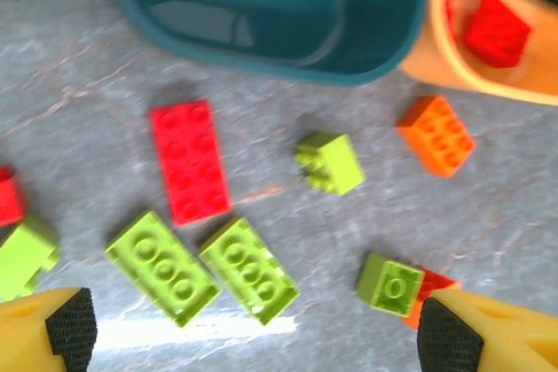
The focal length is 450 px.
Question: If the arm slides the small lime brick at (x=388, y=281) to the left in the image, does that move it toward or away from the red brick at (x=190, y=160)?
Answer: Toward.

Question: Printed on a clear overhead transparency and flipped over, which side of the small lime brick at (x=388, y=281) would the red brick at (x=190, y=160) show up on, right or left?
Answer: Right.

